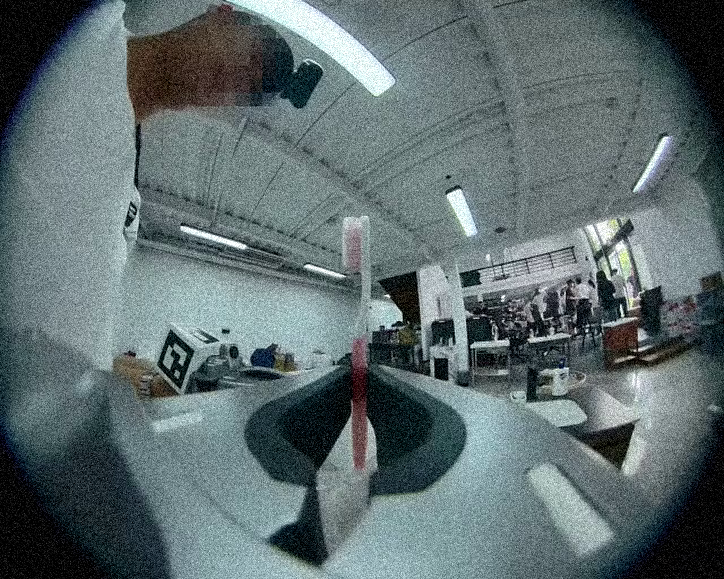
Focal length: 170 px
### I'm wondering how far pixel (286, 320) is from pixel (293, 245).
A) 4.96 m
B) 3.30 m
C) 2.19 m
C) 2.19 m

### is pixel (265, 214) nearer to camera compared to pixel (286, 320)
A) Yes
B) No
A) Yes

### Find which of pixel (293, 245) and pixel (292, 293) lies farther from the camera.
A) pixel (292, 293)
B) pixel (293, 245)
A) pixel (292, 293)

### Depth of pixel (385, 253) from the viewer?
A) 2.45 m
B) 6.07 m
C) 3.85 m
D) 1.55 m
C) 3.85 m

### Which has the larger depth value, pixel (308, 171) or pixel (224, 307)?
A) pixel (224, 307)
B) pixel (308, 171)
A) pixel (224, 307)

